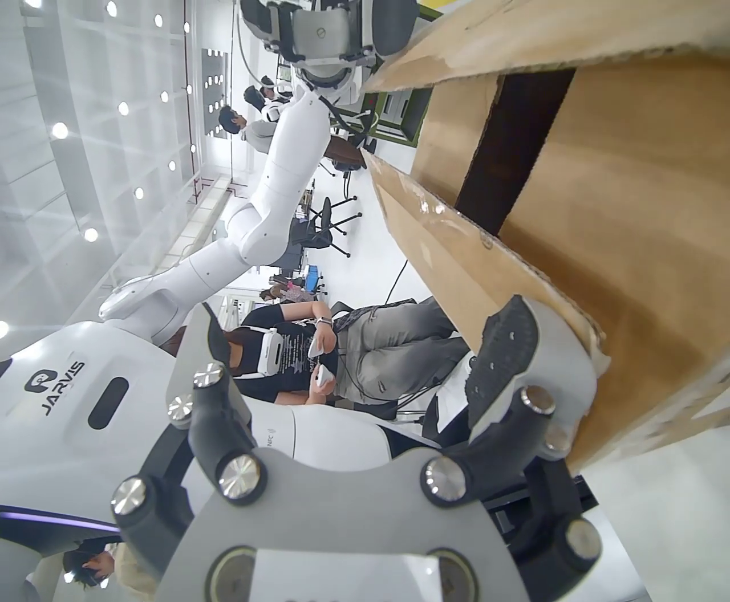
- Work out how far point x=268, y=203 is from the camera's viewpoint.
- About 0.454 metres.
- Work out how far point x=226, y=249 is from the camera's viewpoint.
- About 0.506 metres.
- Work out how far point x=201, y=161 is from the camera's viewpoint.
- About 6.011 metres.
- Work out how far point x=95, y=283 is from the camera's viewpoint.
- About 4.052 metres.
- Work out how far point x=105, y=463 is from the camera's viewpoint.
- About 0.290 metres.
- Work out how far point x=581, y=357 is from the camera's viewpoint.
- About 0.072 metres.
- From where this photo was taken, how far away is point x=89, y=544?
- About 0.316 metres.
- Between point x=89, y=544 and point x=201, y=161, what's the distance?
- About 7.327 metres.
